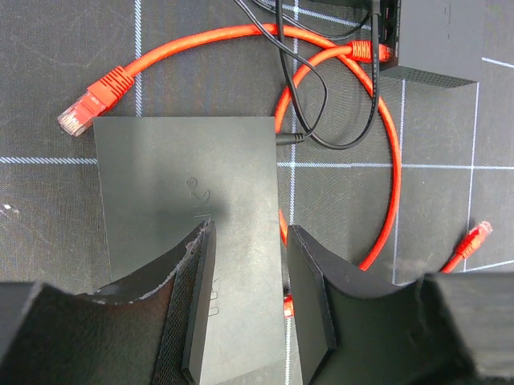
Prompt: How far is the red plug at (471, 242) from the end of the gripper fingers (centimeters)?
Response: 27.0

Prompt: Checking alignment with the red connector at (102, 95): does the arm go left or right?
Response: left

Prompt: Along the gripper's pointing direction, would the red connector at (102, 95) lie beyond a 10cm advance?
Response: nope

